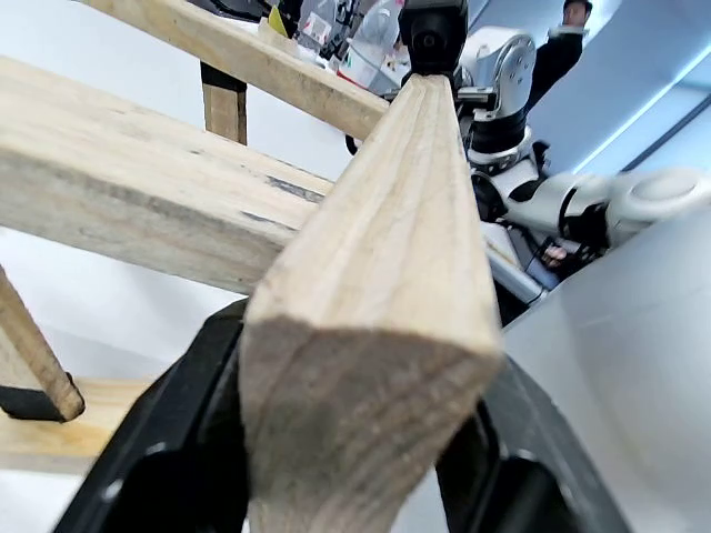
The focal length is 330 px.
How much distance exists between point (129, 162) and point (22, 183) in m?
0.019

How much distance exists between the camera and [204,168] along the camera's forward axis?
0.080 meters

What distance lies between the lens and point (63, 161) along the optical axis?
0.202ft

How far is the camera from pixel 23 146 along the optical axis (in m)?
0.061

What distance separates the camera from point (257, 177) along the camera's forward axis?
0.089m

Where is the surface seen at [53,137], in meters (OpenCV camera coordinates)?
(-0.060, -0.029, 0.066)

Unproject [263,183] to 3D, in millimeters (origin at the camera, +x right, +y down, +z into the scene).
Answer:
(-24, -26, 87)

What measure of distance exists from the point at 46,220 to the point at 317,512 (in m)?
0.078

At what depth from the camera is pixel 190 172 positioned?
7.5 centimetres

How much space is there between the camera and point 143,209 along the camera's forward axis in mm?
65

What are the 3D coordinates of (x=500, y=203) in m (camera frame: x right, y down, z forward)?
(0.167, -0.095, 0.393)

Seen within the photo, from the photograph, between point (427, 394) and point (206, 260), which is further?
point (206, 260)

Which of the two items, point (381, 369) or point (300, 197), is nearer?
point (381, 369)

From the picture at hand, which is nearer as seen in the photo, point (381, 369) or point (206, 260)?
point (381, 369)

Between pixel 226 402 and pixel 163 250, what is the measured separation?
0.117ft

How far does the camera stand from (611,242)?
31.0 cm

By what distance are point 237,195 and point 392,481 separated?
0.065 meters

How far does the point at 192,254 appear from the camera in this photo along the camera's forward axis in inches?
2.80

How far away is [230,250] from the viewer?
2.80 inches

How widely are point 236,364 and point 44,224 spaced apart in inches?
1.97

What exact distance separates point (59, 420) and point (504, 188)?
16.48 inches
